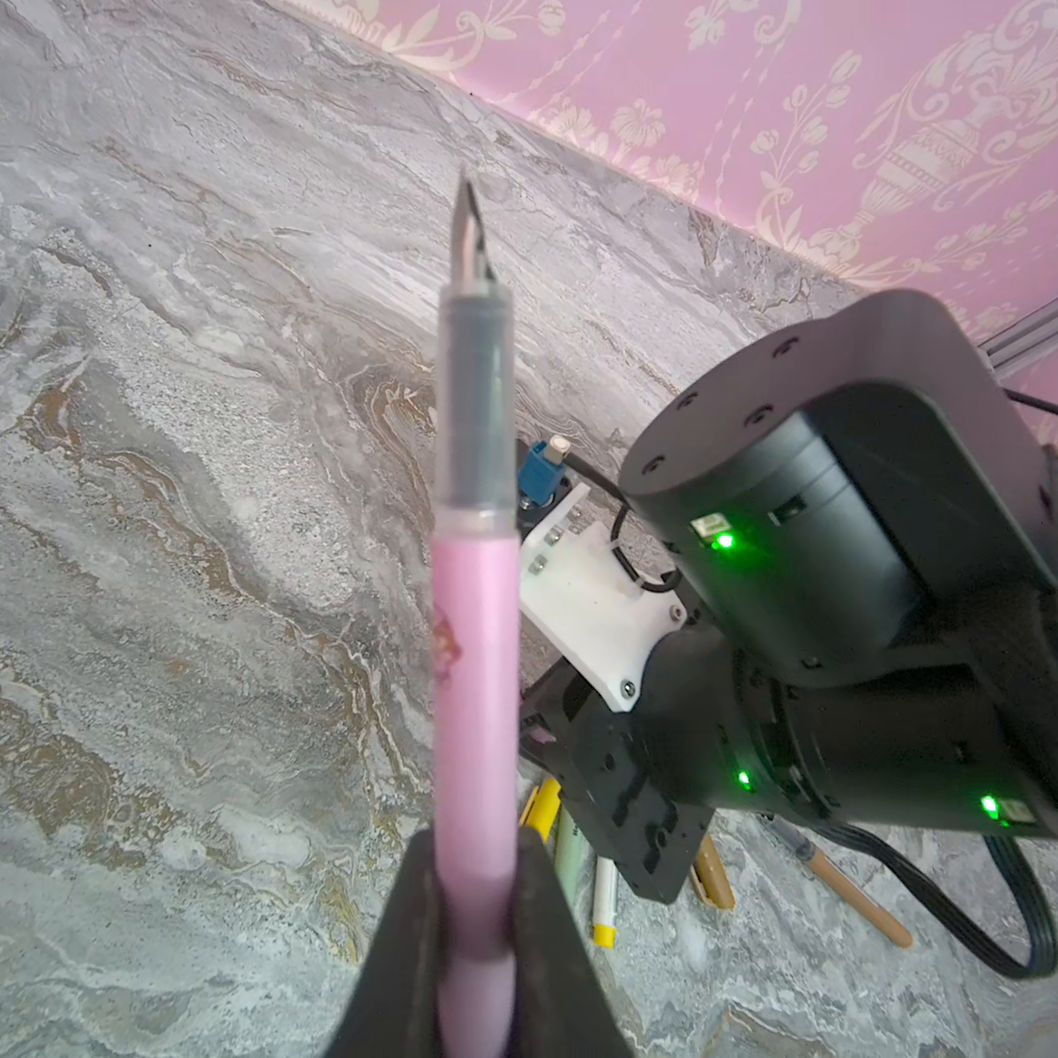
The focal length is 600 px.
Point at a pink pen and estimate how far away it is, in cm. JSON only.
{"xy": [478, 692], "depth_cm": 7.6}
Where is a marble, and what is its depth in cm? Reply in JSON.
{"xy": [42, 258], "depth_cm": 29.6}
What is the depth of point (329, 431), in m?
0.33
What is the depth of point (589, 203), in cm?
51.7
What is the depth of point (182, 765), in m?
0.24
